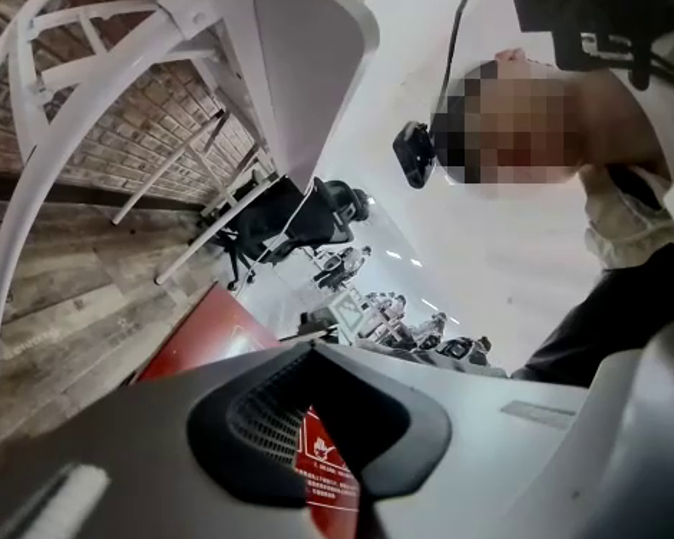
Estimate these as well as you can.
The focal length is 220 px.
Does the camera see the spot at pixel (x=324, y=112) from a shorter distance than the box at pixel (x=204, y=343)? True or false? false
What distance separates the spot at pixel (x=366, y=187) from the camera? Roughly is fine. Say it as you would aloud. four hundred thirteen centimetres
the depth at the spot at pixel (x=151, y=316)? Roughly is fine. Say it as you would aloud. sixty-four centimetres
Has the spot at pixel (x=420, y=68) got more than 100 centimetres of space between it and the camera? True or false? true
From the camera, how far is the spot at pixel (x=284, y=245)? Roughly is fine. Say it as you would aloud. one hundred thirty-eight centimetres
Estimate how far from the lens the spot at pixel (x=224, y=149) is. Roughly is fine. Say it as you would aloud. one hundred fifteen centimetres
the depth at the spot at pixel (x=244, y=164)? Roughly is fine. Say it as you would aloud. sixty-seven centimetres
